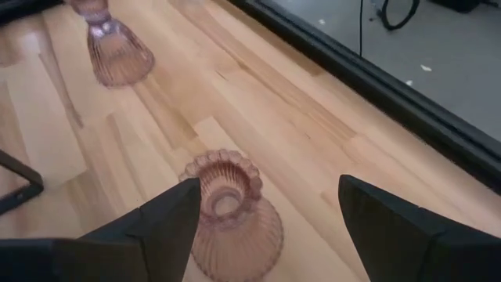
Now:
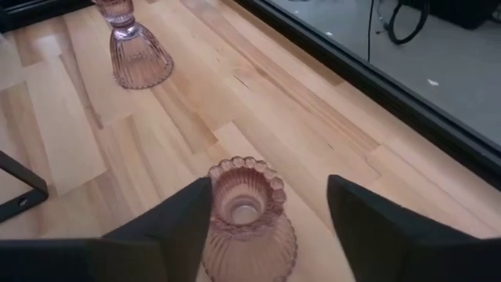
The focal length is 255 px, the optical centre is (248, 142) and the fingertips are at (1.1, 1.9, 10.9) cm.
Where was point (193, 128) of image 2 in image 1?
[173, 124]
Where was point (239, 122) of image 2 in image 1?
[219, 116]
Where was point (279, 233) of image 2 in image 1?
[262, 218]
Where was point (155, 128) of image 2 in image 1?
[135, 125]
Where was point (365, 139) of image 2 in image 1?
[343, 128]
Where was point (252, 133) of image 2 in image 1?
[231, 126]
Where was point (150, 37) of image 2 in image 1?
[128, 34]
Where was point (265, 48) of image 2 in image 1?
[248, 42]
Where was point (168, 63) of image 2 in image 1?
[148, 59]
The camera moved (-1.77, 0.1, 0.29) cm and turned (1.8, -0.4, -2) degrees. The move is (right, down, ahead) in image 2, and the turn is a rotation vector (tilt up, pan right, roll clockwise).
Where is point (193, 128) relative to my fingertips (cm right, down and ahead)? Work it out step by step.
Match in image 1: (173, 124)
Lens distortion: small
Without the rotation = (173, 124) rotated by (-1.8, 0.4, 2) degrees = (176, 129)
Shift in x = 176 − 193 = -17 px
Pixels from centre = 176 − 248 = -72 px
Depth = (focal length × move right − pixels from centre × move ahead) / shift = (255 × (-1.77) − (-72) × 0.29) / (-17) = (-451.35 − (-20.88)) / (-17) = -430.47 / (-17) = 25.3 cm
Right of the camera = (x − centre x) × depth / focal length = (193 − 248) × 25.3 / 255 = -5.5 cm
Down from the camera = (y − centre y) × depth / focal length = (128 − 142) × 25.3 / 255 = -1.4 cm
Offset = (right, down, depth) − fingertips = (-5.5, -1.4, 25.3) − (1.1, 1.9, 10.9) = (-6.6, -3.3, 14.4) cm
Would closing now pinch that exact spot? no
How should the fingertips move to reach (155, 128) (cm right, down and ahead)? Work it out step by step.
Match in image 1: (135, 125)
Lens distortion: small
Without the rotation = (135, 125) rotated by (-1.8, 0.4, 2) degrees = (138, 129)
Shift in x = 138 − 155 = -17 px
Pixels from centre = 138 − 248 = -110 px
Depth = (focal length × move right − pixels from centre × move ahead) / shift = (255 × (-1.77) − (-110) × 0.29) / (-17) = (-451.35 − (-31.9)) / (-17) = -419.45 / (-17) = 24.7 cm
Right of the camera = (x − centre x) × depth / focal length = (155 − 248) × 24.7 / 255 = -9.0 cm
Down from the camera = (y − centre y) × depth / focal length = (128 − 142) × 24.7 / 255 = -1.4 cm
Offset = (right, down, depth) − fingertips = (-9.0, -1.4, 24.7) − (1.1, 1.9, 10.9) = (-10.1, -3.3, 13.8) cm
Would closing now pinch that exact spot? no
